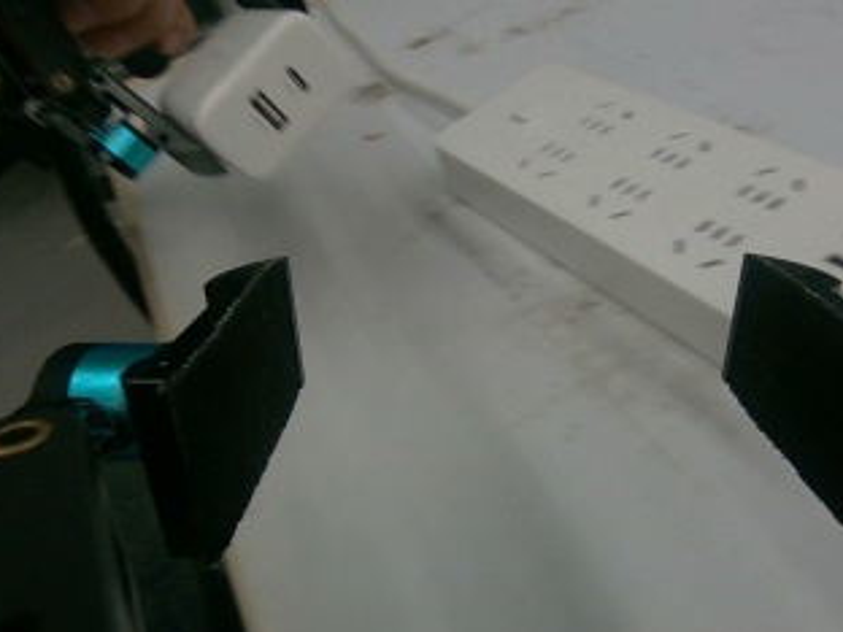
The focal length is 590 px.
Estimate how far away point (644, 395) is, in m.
0.213
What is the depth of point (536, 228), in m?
0.257
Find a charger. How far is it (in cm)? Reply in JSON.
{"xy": [249, 93], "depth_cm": 18.4}
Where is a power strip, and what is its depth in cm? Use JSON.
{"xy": [644, 193], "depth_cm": 23.6}
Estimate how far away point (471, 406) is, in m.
0.225
